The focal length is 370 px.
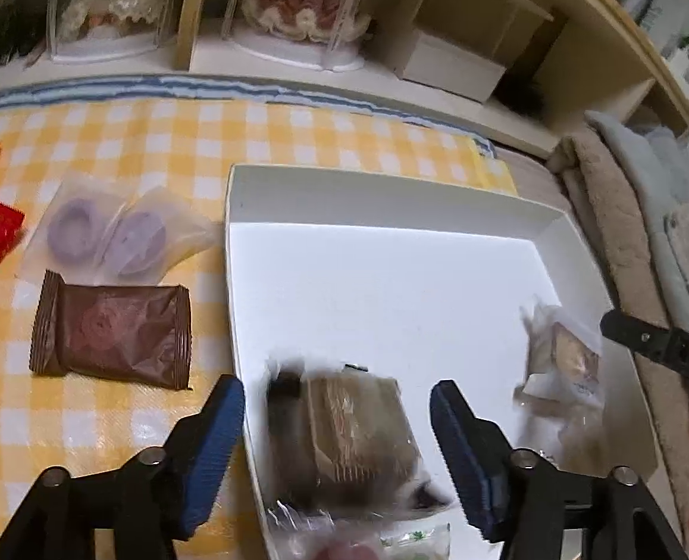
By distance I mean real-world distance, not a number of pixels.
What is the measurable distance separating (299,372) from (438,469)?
0.102m

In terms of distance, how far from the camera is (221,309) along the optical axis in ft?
0.690

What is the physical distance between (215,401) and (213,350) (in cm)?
10.7

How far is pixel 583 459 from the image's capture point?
24.6cm

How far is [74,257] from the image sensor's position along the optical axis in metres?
0.184

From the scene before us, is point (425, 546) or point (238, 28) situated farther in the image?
point (238, 28)

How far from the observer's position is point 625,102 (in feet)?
1.572

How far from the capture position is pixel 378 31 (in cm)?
47.8

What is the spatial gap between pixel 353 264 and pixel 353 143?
0.123 metres

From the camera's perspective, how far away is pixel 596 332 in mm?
292

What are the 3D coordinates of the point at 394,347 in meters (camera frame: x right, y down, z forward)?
(0.031, 0.042, 0.238)

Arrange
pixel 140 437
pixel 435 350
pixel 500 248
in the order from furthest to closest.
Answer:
pixel 500 248
pixel 435 350
pixel 140 437

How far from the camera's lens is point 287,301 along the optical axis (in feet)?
0.747

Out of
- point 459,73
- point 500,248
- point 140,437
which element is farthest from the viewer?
point 459,73

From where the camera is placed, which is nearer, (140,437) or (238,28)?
(140,437)

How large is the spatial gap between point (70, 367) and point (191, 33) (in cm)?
29.7

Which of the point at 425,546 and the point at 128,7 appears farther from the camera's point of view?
the point at 128,7

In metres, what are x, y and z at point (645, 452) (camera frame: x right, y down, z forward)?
(0.263, 0.146, 0.226)

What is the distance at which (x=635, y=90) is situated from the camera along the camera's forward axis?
17.91 inches

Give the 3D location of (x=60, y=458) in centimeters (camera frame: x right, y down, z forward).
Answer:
(-14.0, 8.7, 13.3)

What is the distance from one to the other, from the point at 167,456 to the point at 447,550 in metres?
0.185

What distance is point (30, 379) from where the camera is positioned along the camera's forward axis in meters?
0.144

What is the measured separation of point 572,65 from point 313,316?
28.96 inches
